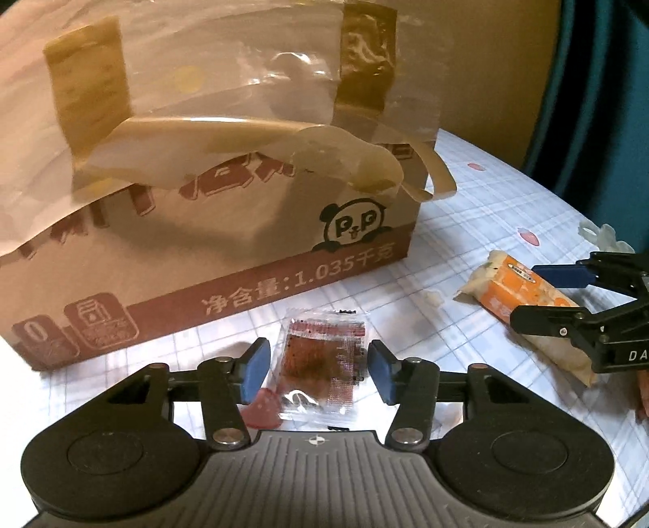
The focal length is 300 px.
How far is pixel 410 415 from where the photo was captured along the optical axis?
67mm

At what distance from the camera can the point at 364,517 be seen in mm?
36

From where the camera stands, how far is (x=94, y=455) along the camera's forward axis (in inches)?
1.62

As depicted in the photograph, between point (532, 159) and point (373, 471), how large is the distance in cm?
71.6

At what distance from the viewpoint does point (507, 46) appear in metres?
0.356

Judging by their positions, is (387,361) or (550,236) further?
(550,236)

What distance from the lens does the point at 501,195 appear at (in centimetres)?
28.6

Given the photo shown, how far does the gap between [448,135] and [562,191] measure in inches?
12.61

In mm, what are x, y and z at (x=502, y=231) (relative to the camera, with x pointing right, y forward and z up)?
(161, 233, 36)

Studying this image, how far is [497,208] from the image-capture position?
0.855 ft

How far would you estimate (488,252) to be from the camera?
21.0 cm

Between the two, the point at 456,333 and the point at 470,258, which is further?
the point at 470,258

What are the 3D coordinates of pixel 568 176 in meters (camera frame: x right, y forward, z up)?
(0.525, 0.459, 0.204)

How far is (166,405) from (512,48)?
0.660m

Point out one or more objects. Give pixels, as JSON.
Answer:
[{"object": "small clear packet", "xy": [323, 366]}]

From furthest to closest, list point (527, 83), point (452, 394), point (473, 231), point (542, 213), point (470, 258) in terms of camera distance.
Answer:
point (527, 83)
point (542, 213)
point (473, 231)
point (470, 258)
point (452, 394)

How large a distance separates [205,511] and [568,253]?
1.038 feet

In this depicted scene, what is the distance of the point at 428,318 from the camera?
0.165m
